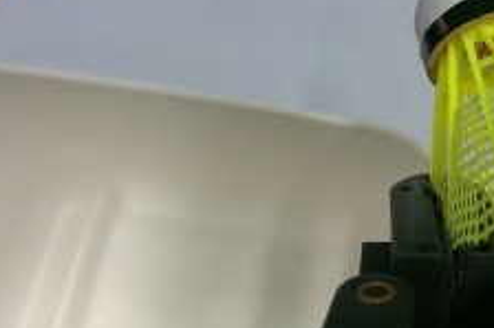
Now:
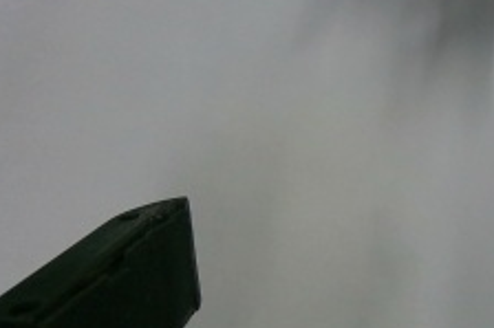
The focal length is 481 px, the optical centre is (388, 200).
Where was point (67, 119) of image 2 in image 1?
out of view
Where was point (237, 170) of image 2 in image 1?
out of view
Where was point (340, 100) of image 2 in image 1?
out of view
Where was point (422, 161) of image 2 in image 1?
out of view
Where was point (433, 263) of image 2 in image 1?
out of view
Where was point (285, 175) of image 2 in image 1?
out of view
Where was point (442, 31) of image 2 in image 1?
out of view
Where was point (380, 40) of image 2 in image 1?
out of view
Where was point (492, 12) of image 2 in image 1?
out of view
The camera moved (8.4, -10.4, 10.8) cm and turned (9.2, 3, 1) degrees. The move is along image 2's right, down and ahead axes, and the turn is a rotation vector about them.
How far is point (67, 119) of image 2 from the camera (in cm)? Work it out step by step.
Match in image 1: out of view, so can't triangulate
Depth ≈ 28.8 cm
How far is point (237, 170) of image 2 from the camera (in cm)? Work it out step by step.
Match in image 1: out of view, so can't triangulate
Depth ≈ 28.2 cm
